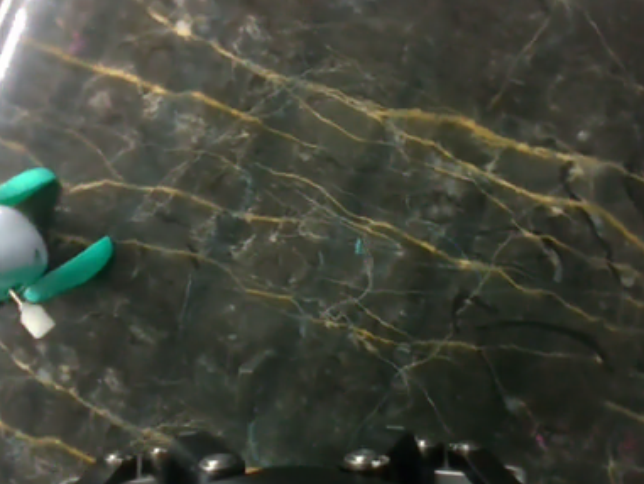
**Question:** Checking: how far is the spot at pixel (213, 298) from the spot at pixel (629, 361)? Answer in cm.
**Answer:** 17.1 cm

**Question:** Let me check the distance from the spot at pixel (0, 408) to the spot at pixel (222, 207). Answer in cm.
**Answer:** 14.1 cm

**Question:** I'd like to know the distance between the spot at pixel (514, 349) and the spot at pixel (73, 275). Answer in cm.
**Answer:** 18.6 cm

